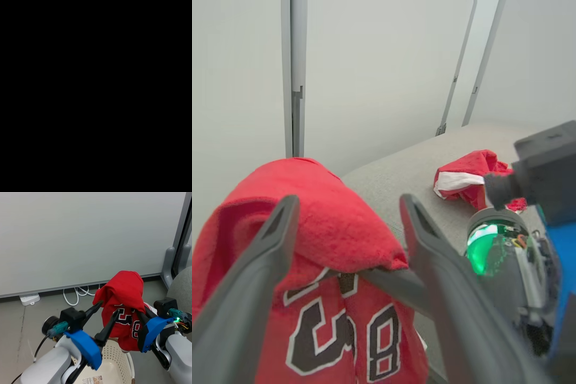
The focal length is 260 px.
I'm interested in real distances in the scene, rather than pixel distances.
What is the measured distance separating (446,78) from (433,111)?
175mm

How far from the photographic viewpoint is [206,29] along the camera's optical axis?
17.23 inches

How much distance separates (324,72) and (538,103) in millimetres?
1070

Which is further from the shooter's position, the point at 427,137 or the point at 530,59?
the point at 427,137

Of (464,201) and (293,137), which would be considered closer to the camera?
(464,201)

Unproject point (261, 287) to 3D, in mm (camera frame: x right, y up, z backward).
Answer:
(-32, -25, -66)

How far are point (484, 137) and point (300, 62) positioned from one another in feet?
2.103

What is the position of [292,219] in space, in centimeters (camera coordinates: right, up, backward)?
(-3.1, -1.0, -8.6)

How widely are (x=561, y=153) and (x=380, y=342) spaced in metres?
0.144

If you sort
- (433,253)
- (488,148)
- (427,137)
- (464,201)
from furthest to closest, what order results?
(427,137) > (488,148) > (464,201) > (433,253)

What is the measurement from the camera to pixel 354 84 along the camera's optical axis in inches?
33.11

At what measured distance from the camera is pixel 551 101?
1254mm

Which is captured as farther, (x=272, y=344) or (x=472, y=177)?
(x=472, y=177)

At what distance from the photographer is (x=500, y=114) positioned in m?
1.429

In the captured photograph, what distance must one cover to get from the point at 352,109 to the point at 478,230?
0.777 meters

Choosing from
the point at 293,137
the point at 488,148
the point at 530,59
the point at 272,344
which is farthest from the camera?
the point at 530,59

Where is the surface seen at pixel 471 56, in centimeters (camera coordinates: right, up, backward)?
(46.0, 72.1, -140.0)

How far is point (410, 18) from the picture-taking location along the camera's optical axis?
3.049 feet

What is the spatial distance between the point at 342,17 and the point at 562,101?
3.509 ft

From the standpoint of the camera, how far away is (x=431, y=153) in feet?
2.447

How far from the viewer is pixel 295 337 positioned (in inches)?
5.21

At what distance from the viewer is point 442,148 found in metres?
0.806

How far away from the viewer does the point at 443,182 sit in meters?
0.500
